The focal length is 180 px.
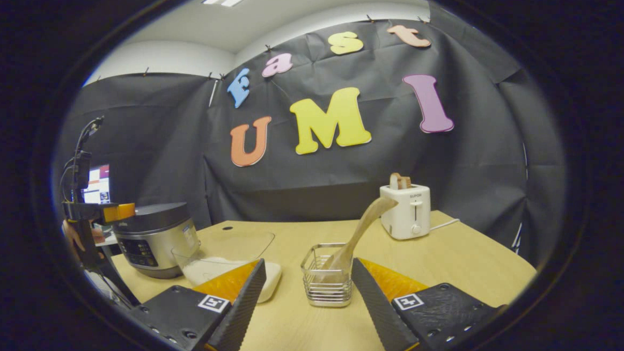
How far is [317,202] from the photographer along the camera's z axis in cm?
80.2

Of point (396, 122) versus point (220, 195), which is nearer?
point (396, 122)

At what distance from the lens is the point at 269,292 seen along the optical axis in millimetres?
245

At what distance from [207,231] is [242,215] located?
10.81 inches

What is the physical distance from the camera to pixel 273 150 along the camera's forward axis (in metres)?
0.902

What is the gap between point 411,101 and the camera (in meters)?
0.604

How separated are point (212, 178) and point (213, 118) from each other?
0.529 metres

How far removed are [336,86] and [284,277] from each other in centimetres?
88.8

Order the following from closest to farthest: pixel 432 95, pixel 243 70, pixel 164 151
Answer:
pixel 432 95, pixel 164 151, pixel 243 70

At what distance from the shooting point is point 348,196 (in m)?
0.747

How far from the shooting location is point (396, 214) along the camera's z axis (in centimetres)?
46.5

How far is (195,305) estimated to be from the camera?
4.6 centimetres

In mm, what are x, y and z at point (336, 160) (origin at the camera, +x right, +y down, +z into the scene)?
(107, -77, 758)

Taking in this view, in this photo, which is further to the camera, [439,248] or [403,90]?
[403,90]

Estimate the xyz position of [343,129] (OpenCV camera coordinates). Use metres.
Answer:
(0.138, -0.234, 0.742)

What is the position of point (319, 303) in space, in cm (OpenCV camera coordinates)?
(1.5, 23.8, 21.8)

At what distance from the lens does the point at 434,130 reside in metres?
0.574

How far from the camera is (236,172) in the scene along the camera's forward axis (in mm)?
1002

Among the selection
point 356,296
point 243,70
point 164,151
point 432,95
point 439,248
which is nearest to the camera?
point 356,296

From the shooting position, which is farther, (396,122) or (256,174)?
(256,174)

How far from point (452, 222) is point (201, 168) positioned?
147.6 centimetres

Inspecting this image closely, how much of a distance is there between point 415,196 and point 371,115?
0.432 metres

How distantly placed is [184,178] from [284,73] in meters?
1.018
